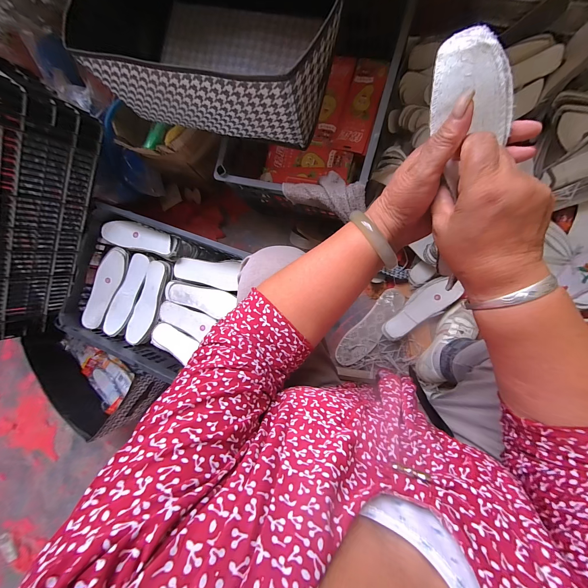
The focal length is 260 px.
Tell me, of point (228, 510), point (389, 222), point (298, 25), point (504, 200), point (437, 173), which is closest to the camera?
point (228, 510)

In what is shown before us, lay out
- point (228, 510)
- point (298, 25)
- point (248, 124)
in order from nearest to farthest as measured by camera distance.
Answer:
point (228, 510), point (248, 124), point (298, 25)

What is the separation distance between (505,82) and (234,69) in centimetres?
58.1

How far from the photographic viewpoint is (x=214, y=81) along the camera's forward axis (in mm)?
414

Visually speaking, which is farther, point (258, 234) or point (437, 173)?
point (258, 234)

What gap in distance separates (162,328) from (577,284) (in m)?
1.052

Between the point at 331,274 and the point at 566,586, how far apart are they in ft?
0.833

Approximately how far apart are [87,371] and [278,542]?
1.105 m

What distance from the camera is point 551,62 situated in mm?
574

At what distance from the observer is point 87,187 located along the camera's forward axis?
0.623 m

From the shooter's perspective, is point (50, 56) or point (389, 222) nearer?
point (389, 222)

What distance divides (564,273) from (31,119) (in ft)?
3.926

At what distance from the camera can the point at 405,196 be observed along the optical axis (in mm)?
229

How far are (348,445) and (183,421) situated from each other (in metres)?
0.134

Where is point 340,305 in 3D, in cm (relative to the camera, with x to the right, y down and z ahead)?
(5.0, 1.2, 28.1)

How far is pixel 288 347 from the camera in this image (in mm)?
280

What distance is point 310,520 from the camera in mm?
161

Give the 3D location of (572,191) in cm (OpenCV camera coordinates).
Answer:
(64.9, -23.8, 60.5)

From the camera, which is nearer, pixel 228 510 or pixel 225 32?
pixel 228 510

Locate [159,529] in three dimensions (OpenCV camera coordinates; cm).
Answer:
(-7.2, 12.6, 13.9)

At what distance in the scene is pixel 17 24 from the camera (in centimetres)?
73.1

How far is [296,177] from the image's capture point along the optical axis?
738mm

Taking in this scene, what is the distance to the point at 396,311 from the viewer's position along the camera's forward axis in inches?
28.94
